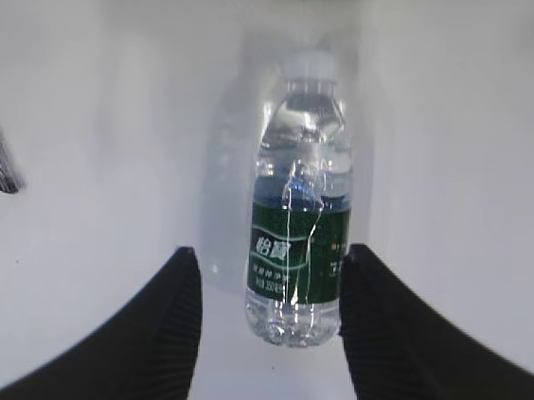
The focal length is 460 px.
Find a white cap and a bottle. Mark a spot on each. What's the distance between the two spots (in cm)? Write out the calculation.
White cap: pixel (312, 63), depth ≈ 26.7 cm
Bottle: pixel (302, 191), depth ≈ 26.1 cm
Difference across the image ≈ 7.3 cm
Depth difference = 26.7 - 26.1 = 0.6 cm
Straight-line distance = √(difference across the image² + depth difference²) = √(7.3² + 0.6²) = 7.3 cm
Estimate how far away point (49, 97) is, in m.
0.323
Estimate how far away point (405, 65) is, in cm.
30.6
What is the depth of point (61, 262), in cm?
33.2
